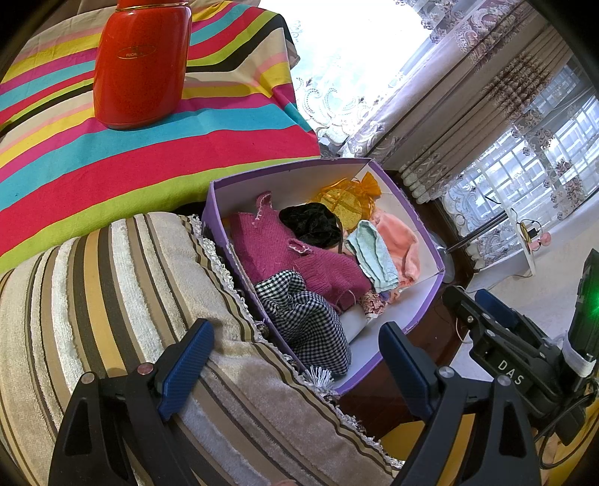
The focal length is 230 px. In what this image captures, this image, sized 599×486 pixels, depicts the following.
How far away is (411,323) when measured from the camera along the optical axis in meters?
0.254

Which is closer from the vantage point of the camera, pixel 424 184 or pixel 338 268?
pixel 338 268

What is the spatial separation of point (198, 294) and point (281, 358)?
6.2 centimetres

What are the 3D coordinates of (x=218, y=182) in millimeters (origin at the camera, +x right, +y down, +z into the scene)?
(-78, -75, 214)

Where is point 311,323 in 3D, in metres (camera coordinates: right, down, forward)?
(0.014, 0.059, 0.203)

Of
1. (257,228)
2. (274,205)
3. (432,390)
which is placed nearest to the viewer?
(432,390)

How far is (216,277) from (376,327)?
9.88 inches

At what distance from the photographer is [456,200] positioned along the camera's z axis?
4.941 feet

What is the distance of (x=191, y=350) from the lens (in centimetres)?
8.4

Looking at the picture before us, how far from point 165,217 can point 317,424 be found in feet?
0.582

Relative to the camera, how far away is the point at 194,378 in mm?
83

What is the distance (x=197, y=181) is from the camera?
8.65 inches

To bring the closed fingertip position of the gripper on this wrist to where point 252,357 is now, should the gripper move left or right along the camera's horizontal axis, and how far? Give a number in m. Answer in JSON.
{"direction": "left", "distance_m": 0.023}

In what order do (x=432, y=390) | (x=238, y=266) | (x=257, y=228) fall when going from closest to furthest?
(x=432, y=390) < (x=238, y=266) < (x=257, y=228)

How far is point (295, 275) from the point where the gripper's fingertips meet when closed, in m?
0.087

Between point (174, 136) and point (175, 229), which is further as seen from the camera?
point (174, 136)

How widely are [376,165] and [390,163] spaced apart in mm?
1273

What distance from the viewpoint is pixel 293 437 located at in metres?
0.090

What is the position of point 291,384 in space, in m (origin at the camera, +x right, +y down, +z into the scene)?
(-0.003, 0.073, 0.119)

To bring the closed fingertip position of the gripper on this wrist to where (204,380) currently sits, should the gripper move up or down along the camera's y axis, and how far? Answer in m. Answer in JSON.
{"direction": "down", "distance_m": 0.022}

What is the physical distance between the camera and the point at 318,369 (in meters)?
0.175

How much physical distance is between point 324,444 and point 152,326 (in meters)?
0.109

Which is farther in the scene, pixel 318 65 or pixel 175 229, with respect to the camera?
pixel 318 65

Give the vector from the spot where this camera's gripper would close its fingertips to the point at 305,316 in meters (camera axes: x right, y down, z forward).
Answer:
(0.009, 0.017, 0.068)

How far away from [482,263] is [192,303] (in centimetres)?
201.9

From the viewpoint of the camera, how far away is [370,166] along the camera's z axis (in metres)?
0.376

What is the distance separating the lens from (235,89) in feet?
1.069
